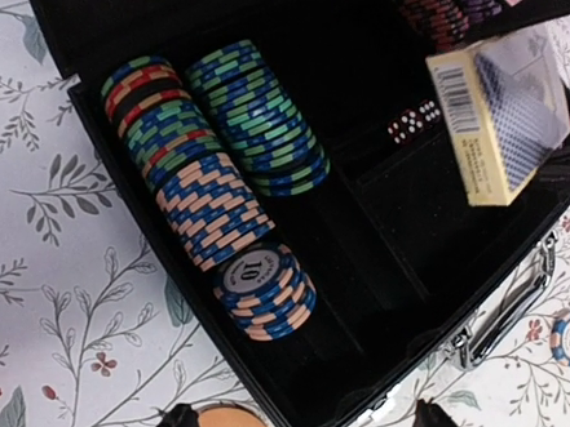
- Distance of pixel (74,248) from camera < 40 cm? (yes/no)
- yes
- With pixel (51,405) as zero, what's the depth of pixel (516,333), in cm? Roughly is fine.
- 7 cm
- What's the depth of pixel (169,352) in this frame, in cm? Roughly is fine.
- 20 cm
- For this image, determine the depth of pixel (358,213). Use cm. Roughly is fine.
- 22 cm
- Pixel (394,417) closer than 10 cm to the lens? (yes/no)
- no
- What is the distance between the camera and pixel (429,200), in cm? Roughly is fine.
- 25 cm
